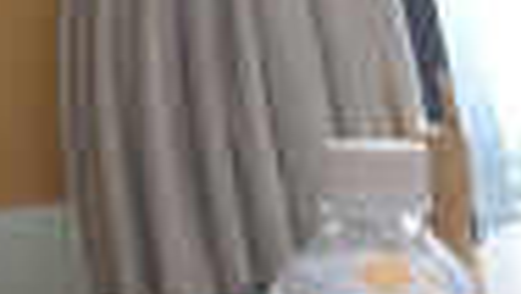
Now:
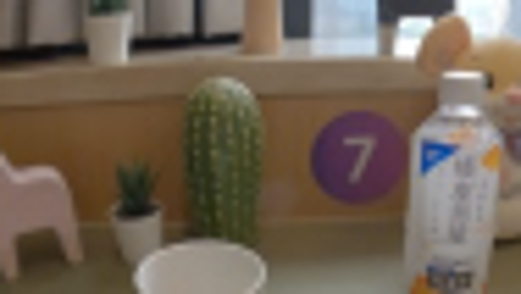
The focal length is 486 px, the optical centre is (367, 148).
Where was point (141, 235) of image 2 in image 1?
out of view
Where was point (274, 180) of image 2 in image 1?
out of view
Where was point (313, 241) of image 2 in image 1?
out of view
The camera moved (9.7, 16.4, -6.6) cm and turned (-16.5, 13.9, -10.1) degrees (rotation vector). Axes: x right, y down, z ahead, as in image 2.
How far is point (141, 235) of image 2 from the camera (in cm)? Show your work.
Match in image 1: out of view, so can't triangulate
Estimated depth ≈ 46.0 cm
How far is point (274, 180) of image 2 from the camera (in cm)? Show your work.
Match in image 1: out of view, so can't triangulate
Estimated depth ≈ 58.1 cm
